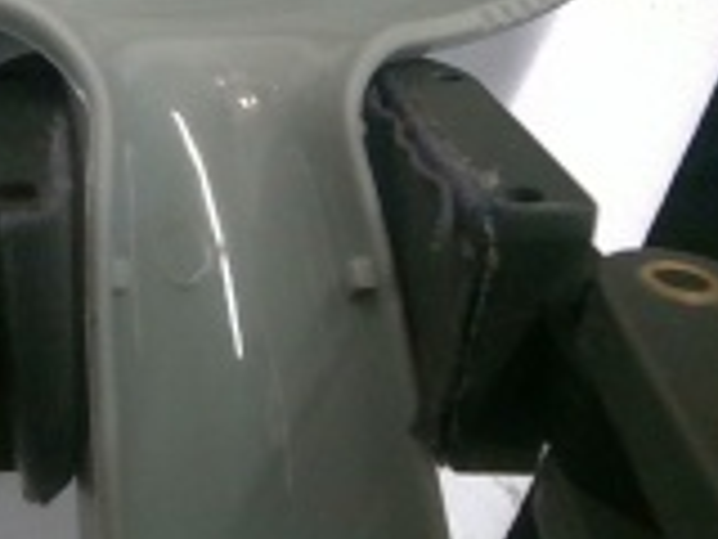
Depth estimate for the spot at pixel (87, 119), please. Reply in plain English.
The spot at pixel (87, 119) is at a depth of 9.1 centimetres.

quick q: the spot at pixel (109, 96) under 20 centimetres from the cam? (yes/no)
Yes

how far behind the spot at pixel (531, 339), depth-wise, is the spot at pixel (643, 213)? Reply in plain English.
Along the optical axis, the spot at pixel (643, 213) lies beyond the spot at pixel (531, 339) by 7.8 centimetres.

the depth at the spot at pixel (338, 159)? Reply in plain English.
Along the camera's viewing axis, the spot at pixel (338, 159) is 9.7 centimetres out.

Judging from the image, how far is the spot at pixel (643, 213) from the spot at pixel (581, 289)? Reply in plain English.
Measured in 3D, the distance from the spot at pixel (643, 213) to the spot at pixel (581, 289) is 8.4 centimetres.

Give me the depth of the spot at pixel (581, 289). Reply in plain English.
In camera coordinates, the spot at pixel (581, 289) has a depth of 8.7 centimetres.

Along the viewing direction, how far away is the spot at pixel (289, 321)? Reply in plain English.
The picture puts the spot at pixel (289, 321) at a depth of 8.9 centimetres.

